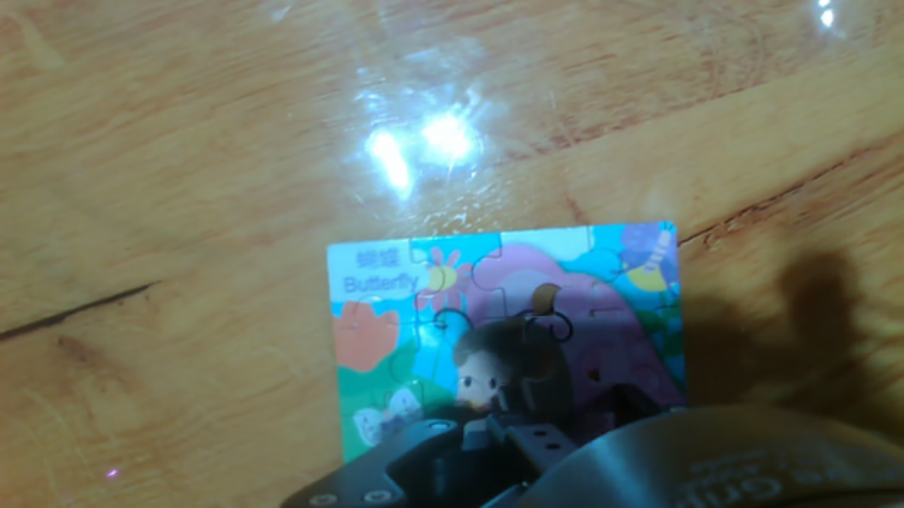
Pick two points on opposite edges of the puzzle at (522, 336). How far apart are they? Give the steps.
Real size ≈ 12.1 cm
Opposite edges: (336, 352), (681, 323)
Size in the image = √((681 − 336)² + (352 − 323)²) = 346 px
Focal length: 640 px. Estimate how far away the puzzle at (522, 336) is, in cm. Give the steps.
Distance = focal length × real size / size in the image = 640 × 12.1 / 346 = 22.4 cm
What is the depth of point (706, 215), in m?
0.22
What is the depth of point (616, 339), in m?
0.22
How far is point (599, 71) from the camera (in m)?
0.22
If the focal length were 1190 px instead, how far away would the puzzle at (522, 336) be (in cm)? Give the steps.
Distance = focal length × real size / size in the image = 1190 × 12.1 / 346 = 41.6 cm
